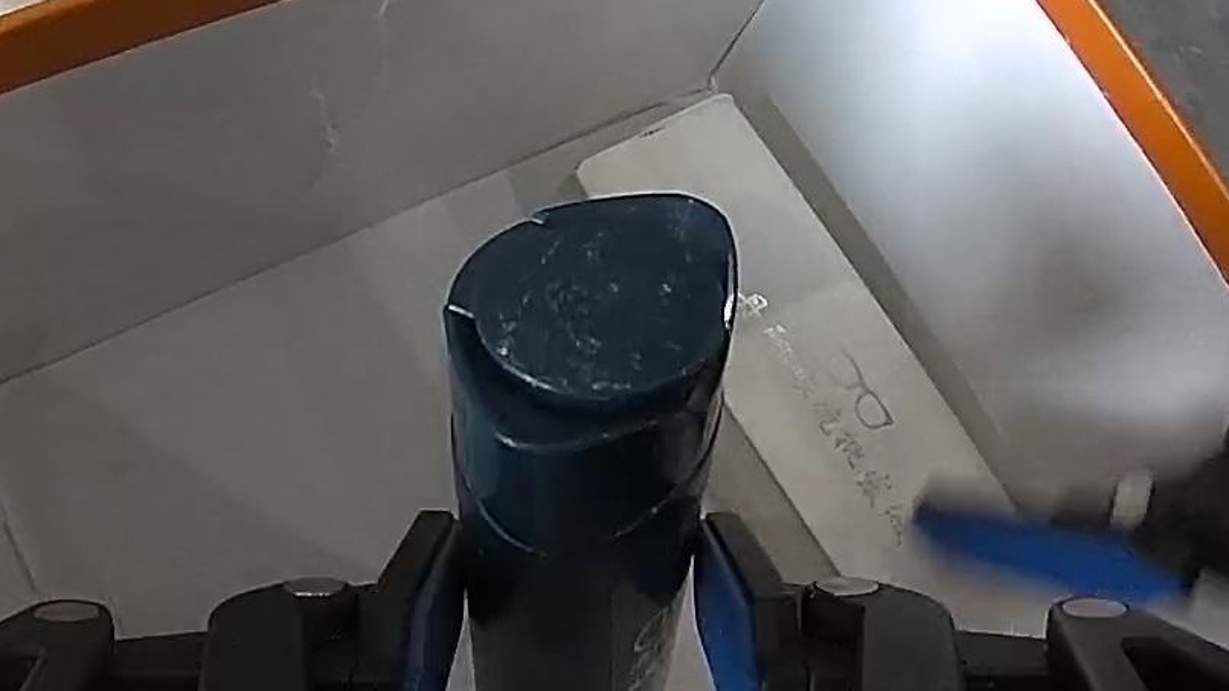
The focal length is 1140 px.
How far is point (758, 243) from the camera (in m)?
0.260
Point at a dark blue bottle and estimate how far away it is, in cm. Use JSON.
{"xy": [589, 321], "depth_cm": 10.5}
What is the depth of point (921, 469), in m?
0.251
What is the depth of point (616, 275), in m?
0.108
